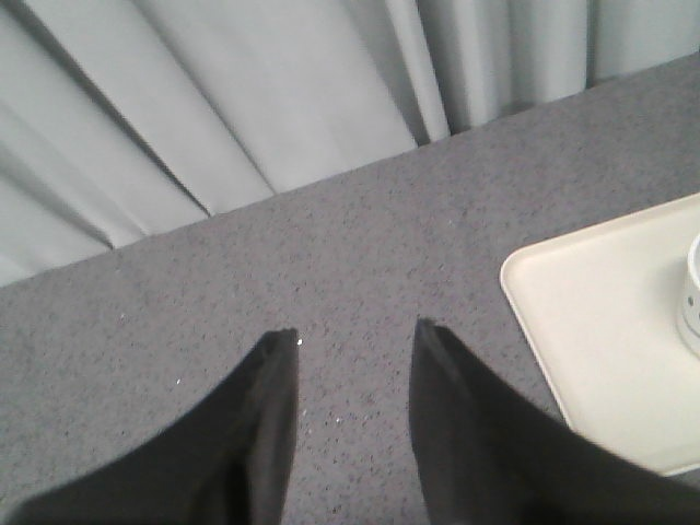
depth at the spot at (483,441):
8 centimeters
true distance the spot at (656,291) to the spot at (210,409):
47 centimeters
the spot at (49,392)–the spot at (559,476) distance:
65 centimeters
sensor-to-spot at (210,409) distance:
8 centimeters
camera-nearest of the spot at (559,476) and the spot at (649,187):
The spot at (559,476)
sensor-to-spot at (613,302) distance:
47 centimeters
